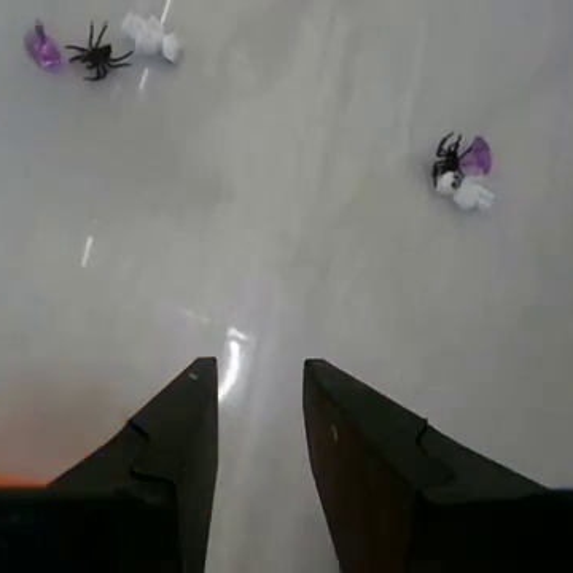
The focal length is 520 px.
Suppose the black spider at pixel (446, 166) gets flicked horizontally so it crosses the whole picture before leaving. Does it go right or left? left
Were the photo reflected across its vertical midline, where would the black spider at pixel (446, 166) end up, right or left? left
